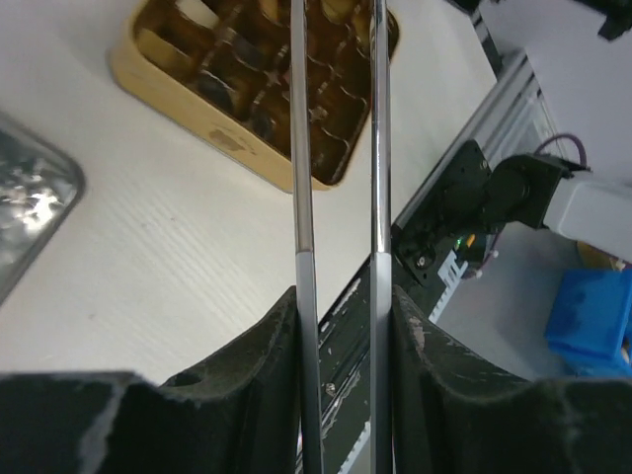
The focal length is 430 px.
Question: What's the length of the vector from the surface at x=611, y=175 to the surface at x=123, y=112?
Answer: The surface at x=123, y=112 lies at a distance from the surface at x=611, y=175 of about 28.9 inches.

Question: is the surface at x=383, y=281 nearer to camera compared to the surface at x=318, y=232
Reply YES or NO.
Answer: YES.

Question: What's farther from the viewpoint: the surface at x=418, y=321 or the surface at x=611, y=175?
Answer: Given the surface at x=418, y=321 and the surface at x=611, y=175, the farther one from the lens is the surface at x=611, y=175.

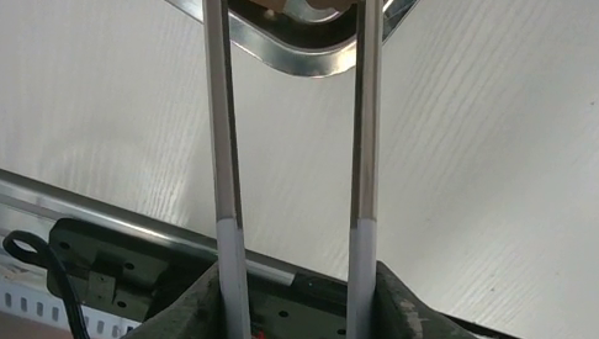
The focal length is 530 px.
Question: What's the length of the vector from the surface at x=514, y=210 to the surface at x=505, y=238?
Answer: The surface at x=505, y=238 lies at a distance from the surface at x=514, y=210 of about 0.8 inches.

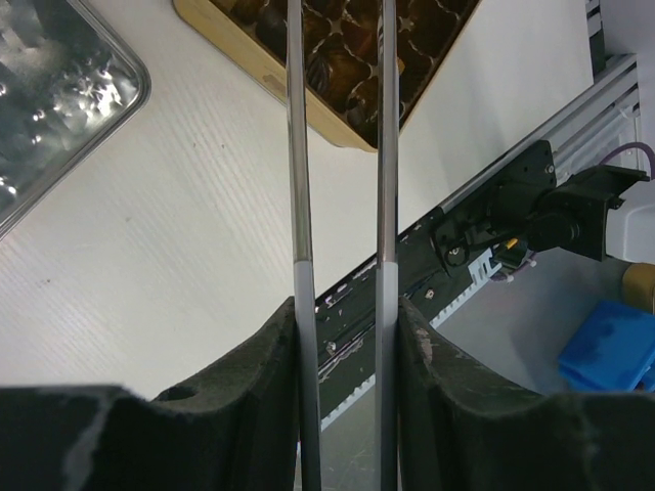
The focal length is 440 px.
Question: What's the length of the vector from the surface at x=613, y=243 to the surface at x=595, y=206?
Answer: The surface at x=595, y=206 lies at a distance from the surface at x=613, y=243 of about 1.4 inches.

